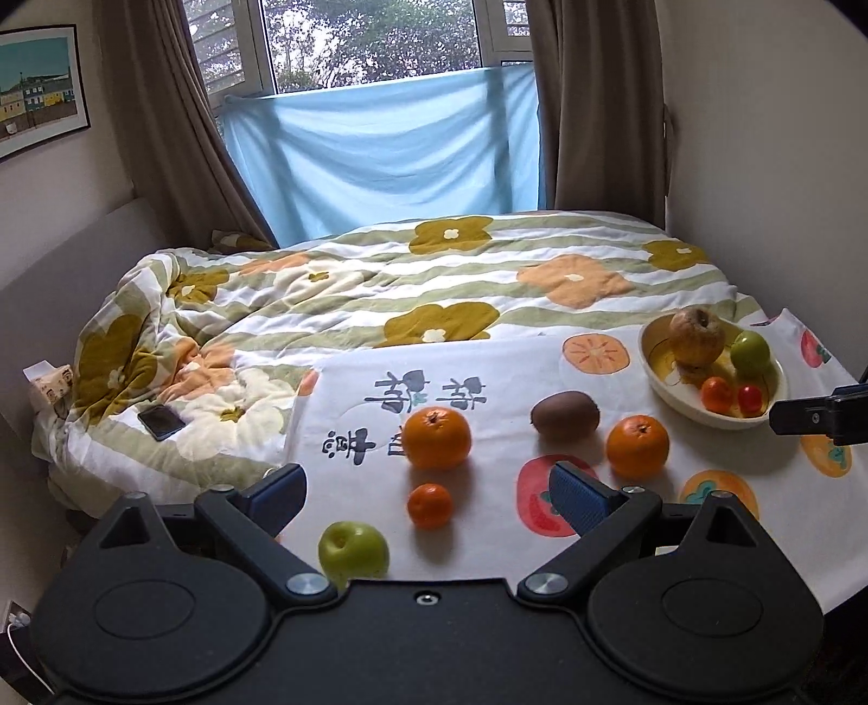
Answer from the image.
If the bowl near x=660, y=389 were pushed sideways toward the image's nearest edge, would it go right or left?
right
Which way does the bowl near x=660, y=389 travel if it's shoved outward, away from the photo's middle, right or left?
right
